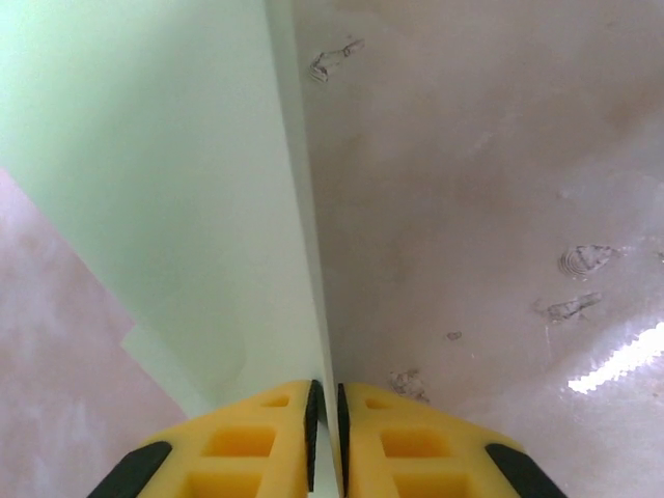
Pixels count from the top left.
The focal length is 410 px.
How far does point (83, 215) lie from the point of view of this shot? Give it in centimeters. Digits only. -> 12.4
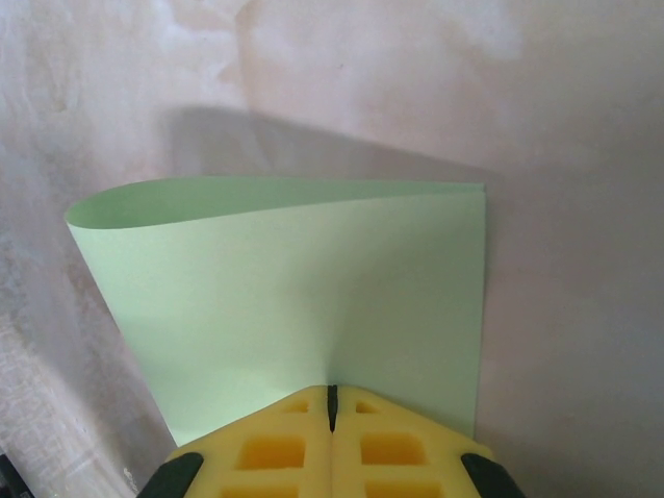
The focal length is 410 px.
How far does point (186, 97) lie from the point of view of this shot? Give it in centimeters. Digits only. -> 10.3
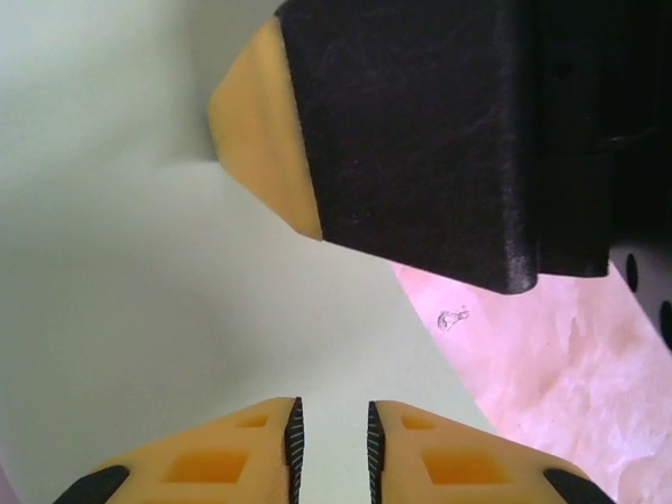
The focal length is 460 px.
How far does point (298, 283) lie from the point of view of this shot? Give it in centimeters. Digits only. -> 11.8
